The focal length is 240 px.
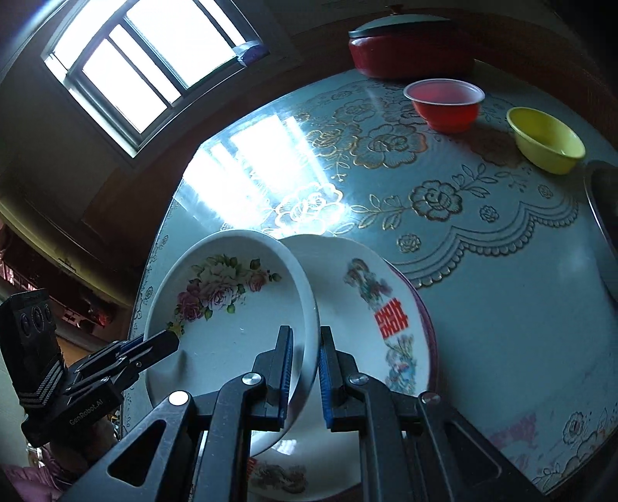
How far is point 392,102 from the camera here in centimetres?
33.8

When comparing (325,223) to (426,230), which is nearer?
(426,230)

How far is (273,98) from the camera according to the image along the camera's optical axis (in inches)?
43.02

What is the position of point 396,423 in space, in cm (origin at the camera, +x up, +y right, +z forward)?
(-4.5, 2.7, 5.5)

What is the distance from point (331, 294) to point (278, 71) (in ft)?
4.456

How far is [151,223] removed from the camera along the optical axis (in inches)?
68.32

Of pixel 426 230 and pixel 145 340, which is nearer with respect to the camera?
pixel 145 340

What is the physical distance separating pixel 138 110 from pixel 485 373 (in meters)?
1.974

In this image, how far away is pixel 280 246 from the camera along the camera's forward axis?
0.452ft

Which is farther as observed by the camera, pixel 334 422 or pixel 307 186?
pixel 307 186

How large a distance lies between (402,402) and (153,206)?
2.057 m

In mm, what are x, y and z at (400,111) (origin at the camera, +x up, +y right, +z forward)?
(265, 163, 311)

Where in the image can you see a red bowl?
(443, 102)

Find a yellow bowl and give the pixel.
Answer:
[545, 140]

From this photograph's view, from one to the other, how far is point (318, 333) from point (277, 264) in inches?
2.14

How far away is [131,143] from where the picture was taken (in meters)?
1.221

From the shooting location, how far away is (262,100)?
1099mm

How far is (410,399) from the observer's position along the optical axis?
0.068 m

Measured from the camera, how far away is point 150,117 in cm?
113.7
